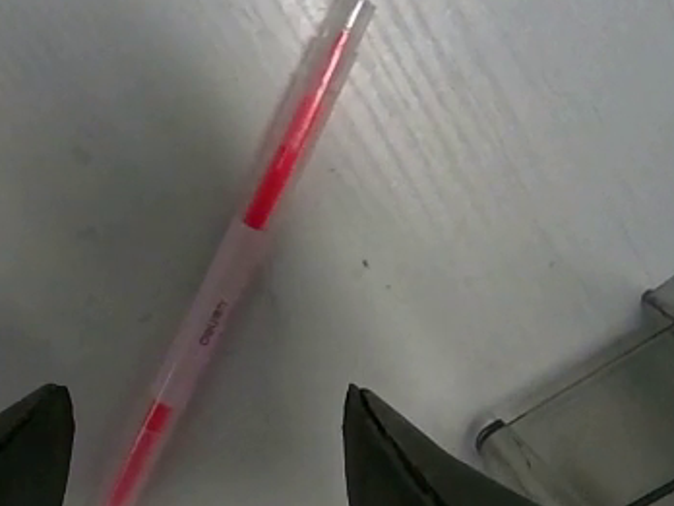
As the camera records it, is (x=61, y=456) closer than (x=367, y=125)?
Yes

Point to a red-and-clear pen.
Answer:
[229,280]

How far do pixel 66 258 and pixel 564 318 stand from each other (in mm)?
123

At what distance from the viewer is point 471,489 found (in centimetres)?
9.5

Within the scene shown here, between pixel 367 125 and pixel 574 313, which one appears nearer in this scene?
pixel 367 125

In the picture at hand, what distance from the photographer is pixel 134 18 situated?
16.1cm

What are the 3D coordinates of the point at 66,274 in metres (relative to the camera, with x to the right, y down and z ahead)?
(-0.064, 0.005, 0.173)

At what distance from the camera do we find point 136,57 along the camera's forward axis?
0.163 metres

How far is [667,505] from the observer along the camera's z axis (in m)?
0.150

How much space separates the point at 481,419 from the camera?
202 millimetres

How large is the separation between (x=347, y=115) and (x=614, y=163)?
6.4cm

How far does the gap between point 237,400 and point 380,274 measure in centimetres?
4.8

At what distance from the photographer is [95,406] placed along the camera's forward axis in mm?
183

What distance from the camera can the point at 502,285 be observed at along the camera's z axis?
19.2 cm

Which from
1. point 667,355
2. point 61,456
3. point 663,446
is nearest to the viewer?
point 61,456

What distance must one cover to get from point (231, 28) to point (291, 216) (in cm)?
4.3

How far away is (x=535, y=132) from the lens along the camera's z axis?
18.3cm

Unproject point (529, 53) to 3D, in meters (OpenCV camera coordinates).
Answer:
(0.042, -0.043, 0.177)
